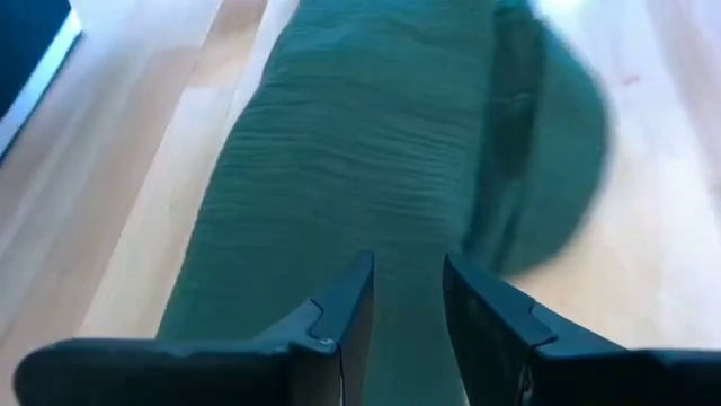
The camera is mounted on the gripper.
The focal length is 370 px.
1. Is the spot at x=527, y=370 nearer the camera than the spot at x=9, y=179, or is it the reverse?
The spot at x=527, y=370 sits closer.
2. Give the range difference of the spot at x=30, y=122 relative to the spot at x=567, y=162.
Around 71 mm deeper.
3. What is the range offset of the spot at x=525, y=371 behind the spot at x=125, y=373?
Around 22 mm, I think.
4. Quick one: depth of the spot at x=274, y=378?
Roughly 36 mm.
5. What's the spatial distance between the spot at x=525, y=371 and the spot at x=30, y=122?
Estimated: 416 mm.
